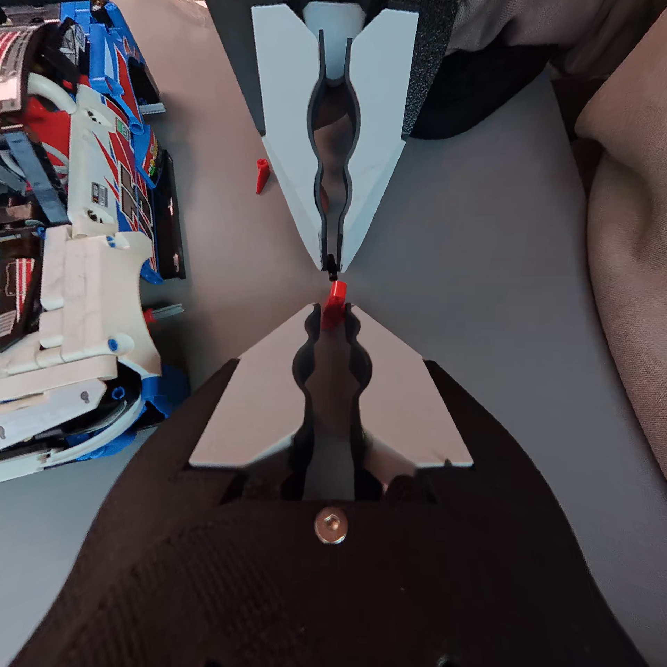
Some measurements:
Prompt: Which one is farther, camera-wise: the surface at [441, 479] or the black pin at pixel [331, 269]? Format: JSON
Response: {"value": "black pin at pixel [331, 269]"}

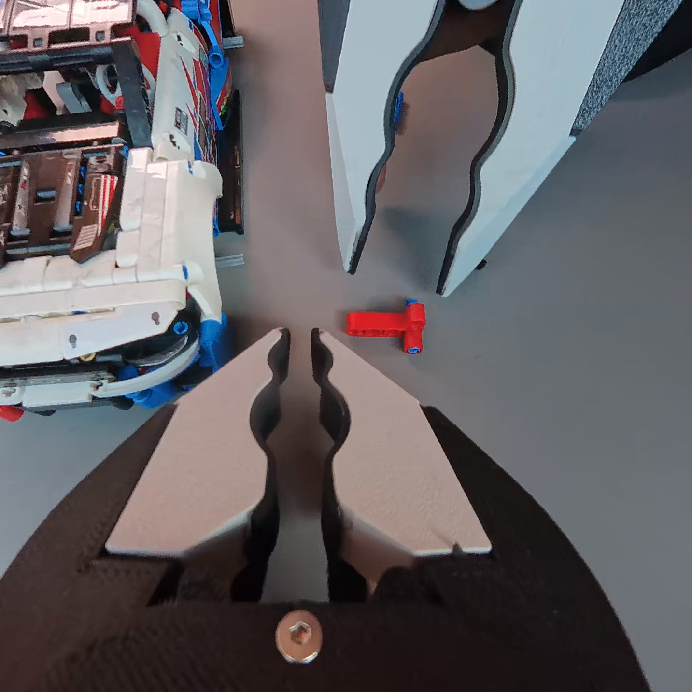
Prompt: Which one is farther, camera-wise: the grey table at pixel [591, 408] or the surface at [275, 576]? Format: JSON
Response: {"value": "grey table at pixel [591, 408]"}

